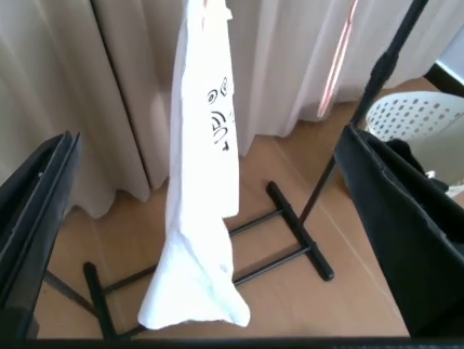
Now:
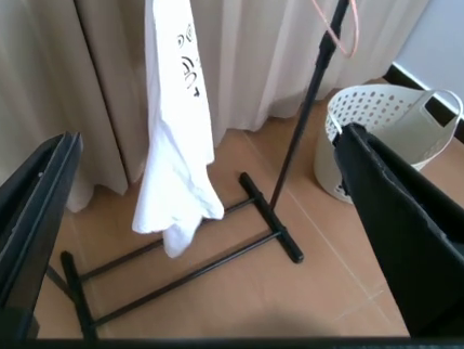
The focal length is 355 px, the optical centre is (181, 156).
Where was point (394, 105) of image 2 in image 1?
[438, 114]
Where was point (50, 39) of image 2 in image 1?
[72, 55]
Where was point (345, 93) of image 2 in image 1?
[385, 101]
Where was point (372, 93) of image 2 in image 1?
[415, 100]
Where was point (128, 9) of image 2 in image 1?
[154, 20]
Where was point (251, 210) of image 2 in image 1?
[279, 223]
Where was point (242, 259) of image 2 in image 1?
[269, 275]
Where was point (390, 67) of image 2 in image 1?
[433, 66]
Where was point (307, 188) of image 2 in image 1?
[339, 199]
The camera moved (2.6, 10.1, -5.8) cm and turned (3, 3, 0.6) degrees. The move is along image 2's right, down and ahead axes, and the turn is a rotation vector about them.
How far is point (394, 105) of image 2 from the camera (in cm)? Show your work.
In image 1: (438, 114)
Lens distortion: small
Corrected for the turn = (438, 114) rotated by (-3, -3, -0.6) degrees = (409, 131)
Shift in y = 131 - 105 = 26 px
Pixels from centre = 131 - 156 = -25 px
Depth = (focal length · move down - pixels from centre · move ahead) / shift = (355 · 10.1 - (-25) · (-5.8)) / 26 = (3585.5 - 145) / 26 = 3440.5 / 26 = 132.3 cm
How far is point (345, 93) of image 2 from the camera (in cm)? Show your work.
In image 1: (385, 101)
Lens distortion: small
Corrected for the turn = (385, 101) rotated by (-3, -3, -0.6) degrees = (359, 119)
Shift in y = 119 - 93 = 26 px
Pixels from centre = 119 - 156 = -37 px
Depth = (focal length · move down - pixels from centre · move ahead) / shift = (355 · 10.1 - (-37) · (-5.8)) / 26 = (3585.5 - 214.6) / 26 = 3370.9 / 26 = 129.7 cm
